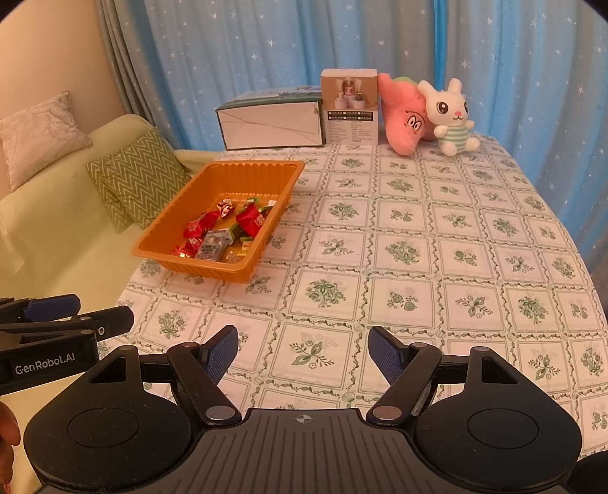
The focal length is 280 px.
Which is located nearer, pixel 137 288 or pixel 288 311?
pixel 288 311

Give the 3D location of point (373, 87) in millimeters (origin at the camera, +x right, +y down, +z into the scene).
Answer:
(160, -399, 546)

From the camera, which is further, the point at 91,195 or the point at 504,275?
the point at 91,195

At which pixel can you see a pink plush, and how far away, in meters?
(404, 117), 0.581 meters

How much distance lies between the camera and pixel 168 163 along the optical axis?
1.181 meters

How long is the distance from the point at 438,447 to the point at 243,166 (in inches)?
21.61

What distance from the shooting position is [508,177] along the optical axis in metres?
0.509

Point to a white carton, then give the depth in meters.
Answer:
(269, 121), 0.643 meters

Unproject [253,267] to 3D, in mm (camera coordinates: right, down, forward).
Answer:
(-71, 6, 403)

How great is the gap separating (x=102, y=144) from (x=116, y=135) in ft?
0.289

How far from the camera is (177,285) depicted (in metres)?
0.409

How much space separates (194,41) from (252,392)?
1321 mm

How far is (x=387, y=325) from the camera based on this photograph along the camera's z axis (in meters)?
0.327

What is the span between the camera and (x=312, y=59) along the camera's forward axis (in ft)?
2.714

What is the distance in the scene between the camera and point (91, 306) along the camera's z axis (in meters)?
0.823

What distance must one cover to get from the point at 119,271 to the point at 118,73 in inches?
45.05

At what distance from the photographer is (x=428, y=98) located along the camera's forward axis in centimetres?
53.3

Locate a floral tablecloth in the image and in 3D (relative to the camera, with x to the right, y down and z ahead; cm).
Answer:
(418, 247), at (17.3, -2.4, 40.5)

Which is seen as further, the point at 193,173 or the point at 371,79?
the point at 193,173

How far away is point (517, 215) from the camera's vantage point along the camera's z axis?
42.5cm

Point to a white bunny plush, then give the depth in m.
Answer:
[452, 117], 0.523 m

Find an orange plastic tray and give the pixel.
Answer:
[178,207]

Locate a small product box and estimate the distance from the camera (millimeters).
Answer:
(350,106), 592 millimeters
